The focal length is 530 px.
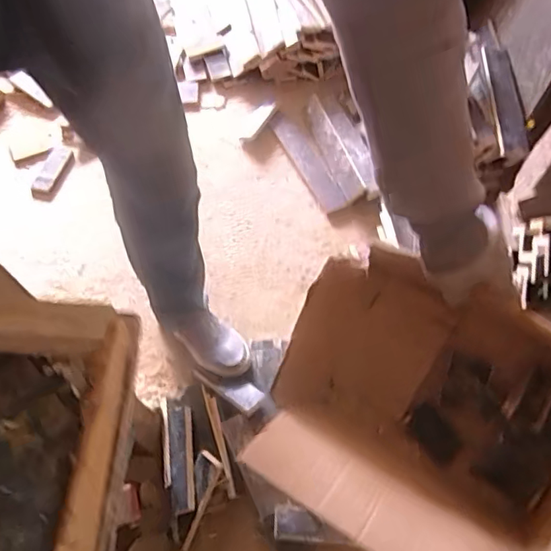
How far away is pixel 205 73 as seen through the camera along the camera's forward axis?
5.313 feet

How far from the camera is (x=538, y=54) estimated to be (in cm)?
128.7

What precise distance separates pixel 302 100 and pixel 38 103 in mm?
792

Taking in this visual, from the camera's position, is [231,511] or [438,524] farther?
[231,511]

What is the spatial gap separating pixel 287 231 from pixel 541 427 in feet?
2.795

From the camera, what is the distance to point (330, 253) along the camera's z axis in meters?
1.301

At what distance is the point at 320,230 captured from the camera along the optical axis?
1.332 metres

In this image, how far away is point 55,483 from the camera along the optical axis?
17.32 inches

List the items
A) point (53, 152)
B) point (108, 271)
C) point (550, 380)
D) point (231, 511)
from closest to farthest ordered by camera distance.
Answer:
1. point (550, 380)
2. point (231, 511)
3. point (108, 271)
4. point (53, 152)

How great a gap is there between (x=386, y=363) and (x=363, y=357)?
31 mm

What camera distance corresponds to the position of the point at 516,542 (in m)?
0.557

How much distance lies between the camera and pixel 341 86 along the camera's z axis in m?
1.540

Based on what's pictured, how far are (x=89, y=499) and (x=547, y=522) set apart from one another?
1.438 ft

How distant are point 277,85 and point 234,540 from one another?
1179 millimetres

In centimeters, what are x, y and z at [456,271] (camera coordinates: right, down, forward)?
(17.4, -0.5, 51.1)

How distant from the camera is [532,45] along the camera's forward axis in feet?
4.269

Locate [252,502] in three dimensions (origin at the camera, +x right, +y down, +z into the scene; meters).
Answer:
(-0.043, 0.417, 1.001)

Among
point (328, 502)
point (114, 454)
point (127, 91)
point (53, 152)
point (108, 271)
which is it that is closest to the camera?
point (114, 454)

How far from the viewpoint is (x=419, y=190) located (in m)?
0.479

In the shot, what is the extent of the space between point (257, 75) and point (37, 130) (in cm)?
66.5

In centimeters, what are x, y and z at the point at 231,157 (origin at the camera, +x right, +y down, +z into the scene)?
(-12.3, -33.3, 147.3)

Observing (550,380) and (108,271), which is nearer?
(550,380)

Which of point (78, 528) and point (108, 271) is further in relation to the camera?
point (108, 271)
